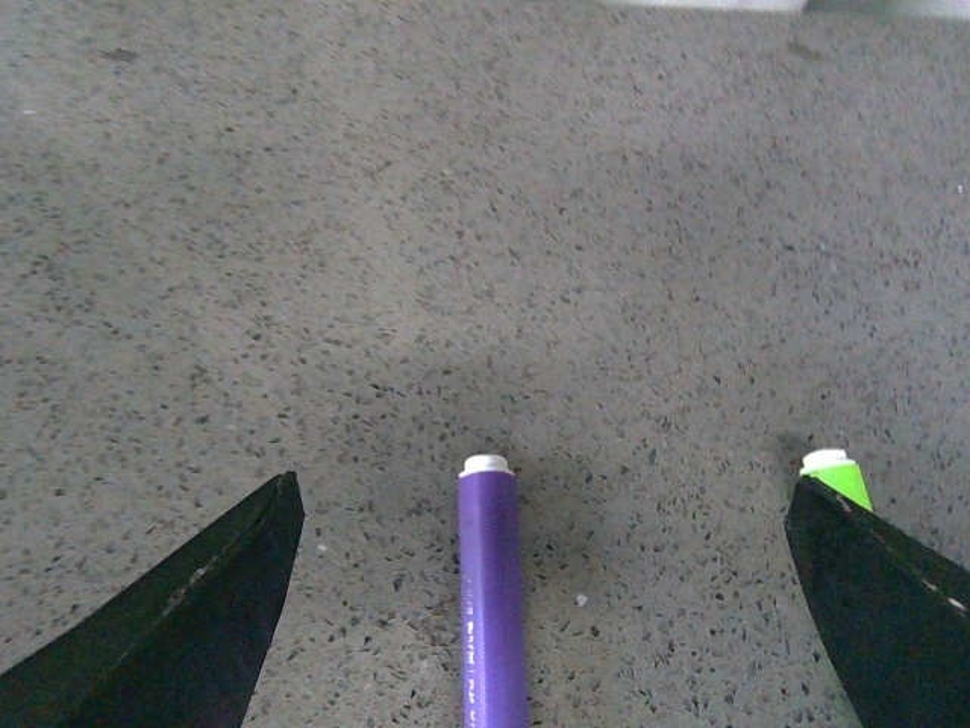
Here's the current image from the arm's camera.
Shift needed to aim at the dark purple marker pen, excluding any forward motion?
Left by 0.7cm and down by 5.8cm.
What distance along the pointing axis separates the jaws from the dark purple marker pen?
1.8cm.
